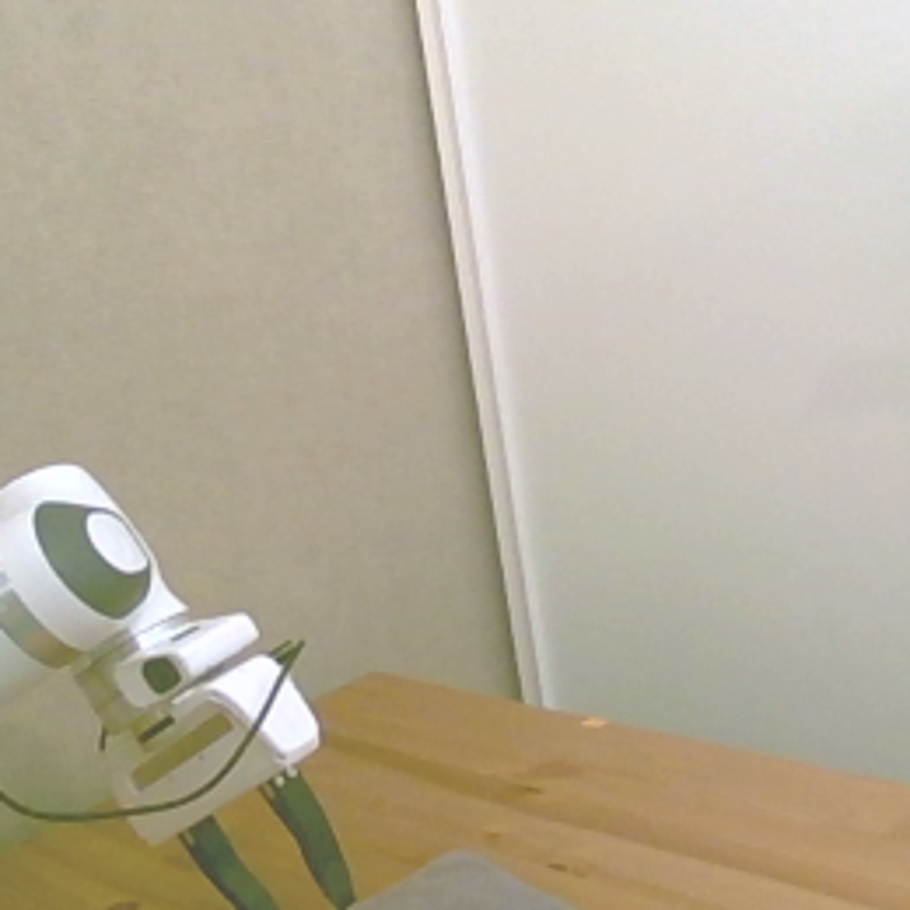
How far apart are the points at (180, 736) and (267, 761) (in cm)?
8.3
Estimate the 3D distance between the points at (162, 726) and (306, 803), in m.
0.107
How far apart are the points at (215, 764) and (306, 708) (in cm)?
7.7
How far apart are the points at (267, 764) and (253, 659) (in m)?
0.068
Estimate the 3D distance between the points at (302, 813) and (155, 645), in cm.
14.5
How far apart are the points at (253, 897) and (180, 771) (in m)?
0.107
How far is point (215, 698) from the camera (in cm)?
87.5
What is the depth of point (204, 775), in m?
0.917
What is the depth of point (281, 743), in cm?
86.4
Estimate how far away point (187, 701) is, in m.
0.883
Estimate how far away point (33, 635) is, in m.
0.811
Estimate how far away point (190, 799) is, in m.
0.935
